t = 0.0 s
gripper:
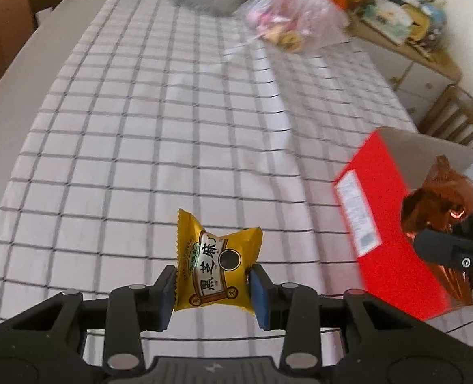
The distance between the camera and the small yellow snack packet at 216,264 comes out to 14.9 cm.
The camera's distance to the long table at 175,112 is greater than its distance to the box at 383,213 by 9.3 cm.
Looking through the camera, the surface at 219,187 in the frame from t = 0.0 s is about 34.0 cm away.
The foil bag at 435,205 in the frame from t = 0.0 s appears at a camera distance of 15.2 cm.
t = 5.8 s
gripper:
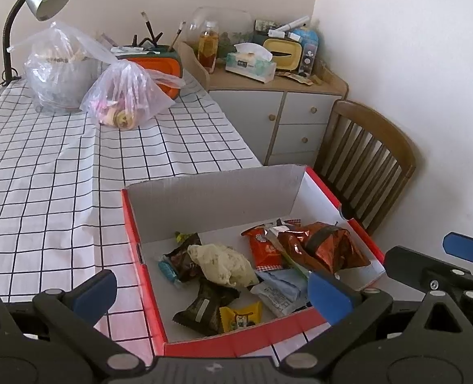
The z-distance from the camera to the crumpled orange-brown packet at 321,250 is 31.4 cm.
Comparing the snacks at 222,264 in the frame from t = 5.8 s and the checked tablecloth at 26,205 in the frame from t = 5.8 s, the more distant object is the checked tablecloth.
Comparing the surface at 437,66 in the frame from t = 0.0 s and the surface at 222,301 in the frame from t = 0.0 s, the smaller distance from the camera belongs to the surface at 222,301 in the frame from t = 0.0 s.
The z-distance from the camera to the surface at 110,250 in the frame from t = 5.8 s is 40.3 cm.
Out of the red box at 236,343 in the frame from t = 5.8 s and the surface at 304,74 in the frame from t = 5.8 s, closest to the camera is the red box at 236,343 in the frame from t = 5.8 s.
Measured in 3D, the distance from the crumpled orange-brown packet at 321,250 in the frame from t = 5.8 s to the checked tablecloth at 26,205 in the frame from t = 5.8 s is 46.5 cm.
